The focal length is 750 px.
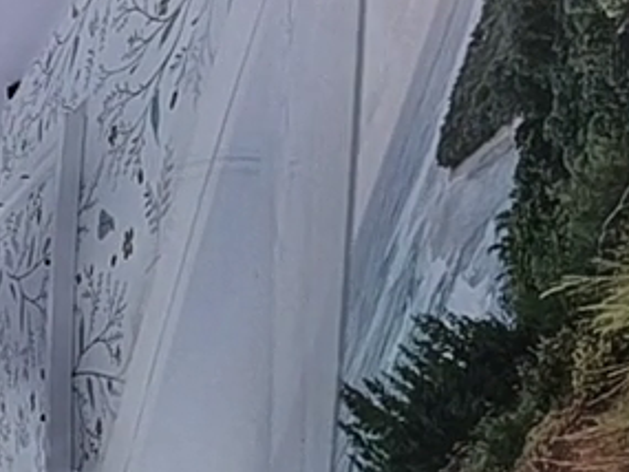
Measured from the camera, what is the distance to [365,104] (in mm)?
227

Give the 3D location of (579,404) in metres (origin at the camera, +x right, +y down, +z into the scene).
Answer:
(0.056, 0.036, 0.151)

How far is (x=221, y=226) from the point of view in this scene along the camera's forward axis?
29.8 cm

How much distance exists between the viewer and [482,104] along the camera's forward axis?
0.612 feet

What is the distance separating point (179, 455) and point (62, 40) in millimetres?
418

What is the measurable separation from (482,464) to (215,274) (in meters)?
0.154

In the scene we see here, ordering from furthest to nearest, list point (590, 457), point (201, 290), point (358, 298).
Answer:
point (201, 290), point (358, 298), point (590, 457)

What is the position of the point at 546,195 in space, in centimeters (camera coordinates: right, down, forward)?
(5.3, -0.9, 16.6)

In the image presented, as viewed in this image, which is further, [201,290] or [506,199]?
[201,290]

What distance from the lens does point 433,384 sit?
189mm

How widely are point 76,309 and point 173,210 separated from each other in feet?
0.522

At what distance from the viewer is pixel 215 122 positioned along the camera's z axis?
0.318 meters

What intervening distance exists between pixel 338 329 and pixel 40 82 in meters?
0.529

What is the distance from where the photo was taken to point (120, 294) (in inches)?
15.76

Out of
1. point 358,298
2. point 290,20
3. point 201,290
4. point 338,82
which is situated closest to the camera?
point 358,298

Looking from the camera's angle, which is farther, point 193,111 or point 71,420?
point 71,420

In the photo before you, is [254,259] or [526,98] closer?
[526,98]

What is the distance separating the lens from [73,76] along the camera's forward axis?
1.792 feet

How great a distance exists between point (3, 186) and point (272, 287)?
1.938ft

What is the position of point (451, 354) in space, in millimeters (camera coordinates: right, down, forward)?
(34, 30, 186)

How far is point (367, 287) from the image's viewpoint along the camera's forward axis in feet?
0.713

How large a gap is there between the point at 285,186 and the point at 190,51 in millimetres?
129

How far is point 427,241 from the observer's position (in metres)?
0.198
